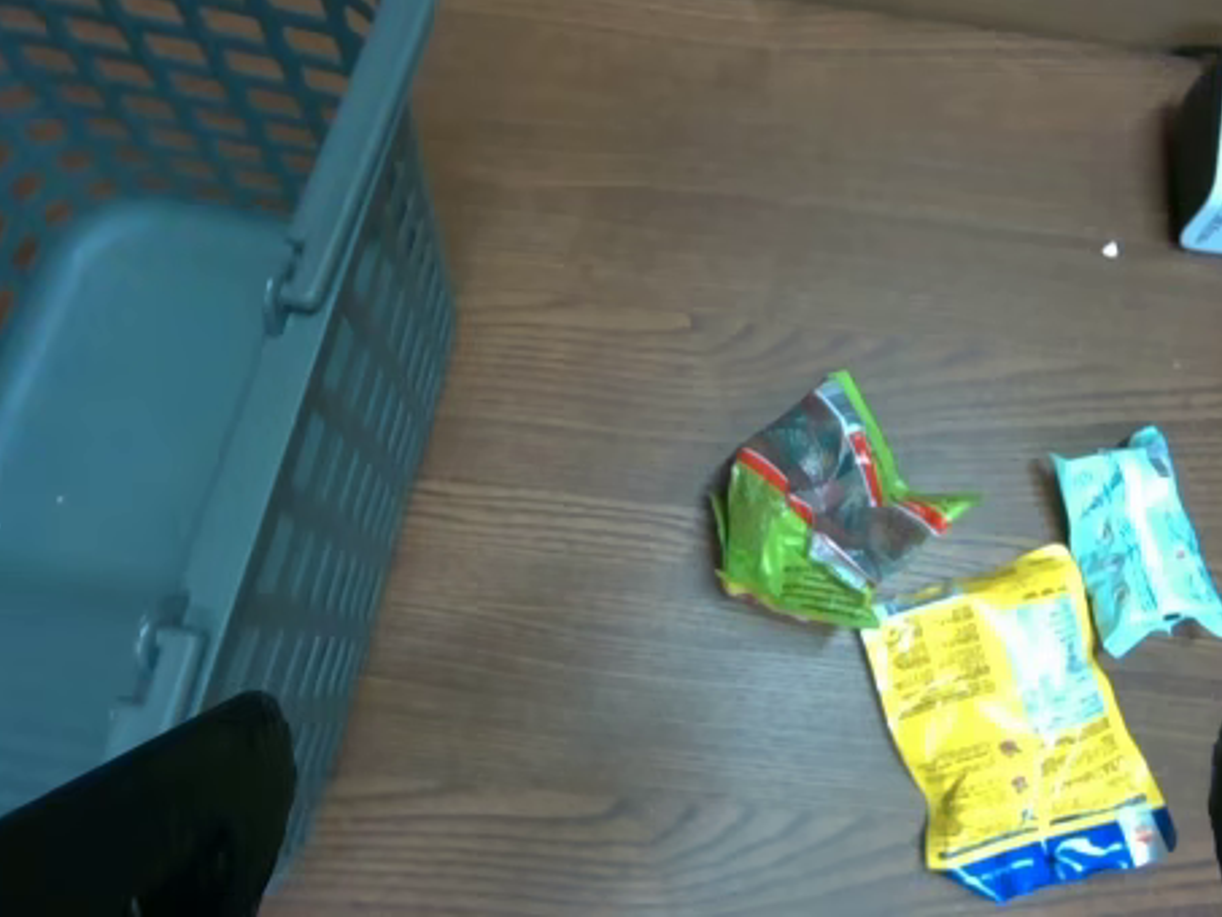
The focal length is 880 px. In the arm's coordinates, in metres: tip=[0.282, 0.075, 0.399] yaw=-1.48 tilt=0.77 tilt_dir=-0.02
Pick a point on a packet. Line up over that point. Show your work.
Packet: at (1026, 767)
Going straight down, the gripper lands at: (658, 715)
Error right in the picture ≈ 0.201 m
Error up in the picture ≈ -0.025 m
Picture right, in the arm's axes = (cos(yaw), sin(yaw)) = (cos(-1.48), sin(-1.48)) = (0.091, -0.996)
Picture up, in the arm's axes = (-sin(yaw), cos(yaw)) = (0.996, 0.091)
Move = error right * picture right + error up * picture up = 0.201 * (0.091, -0.996) + (-0.025) * (0.996, 0.091) = (-0.007, -0.202) m
New position = tip + move = (0.282, 0.075) + (-0.007, -0.202) = (0.275, -0.127) m
Length of the move = sqrt((-0.007)^2 + (-0.202)^2) = 0.202 m
Lined up to begin with (within 0.02 m)? 0.202 >= 0.02, so no
